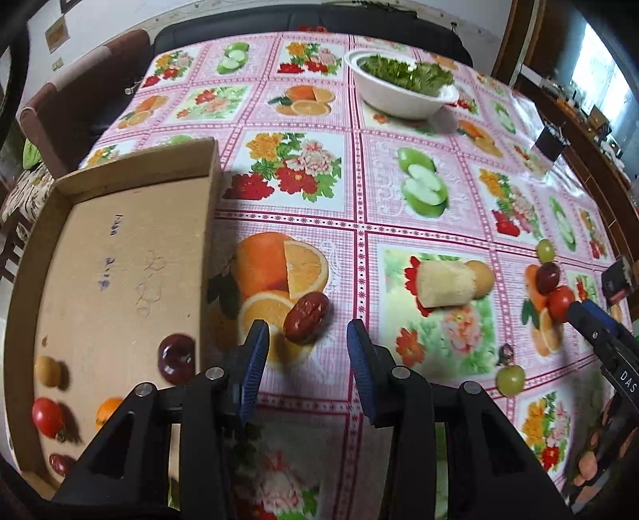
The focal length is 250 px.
The range from the camera to the red date at (306, 317) is 0.127 meters.
Seen from the camera, the cardboard tray at (120, 256) lies at a depth of 0.151 meters.
The distance from the camera to the dark plum at (176, 358) is 0.103 meters.
Along the optical axis, the spot at (444, 76) lies beyond the spot at (362, 232) by 0.035 meters.
Along the camera's viewing axis, the spot at (417, 128) is 0.239 meters out.
The estimated distance from the cardboard tray at (120, 256) to the red date at (306, 317) is 0.150 meters.
In the comparison between the spot at (280, 342) and the spot at (101, 183), the closer to the camera is the spot at (280, 342).
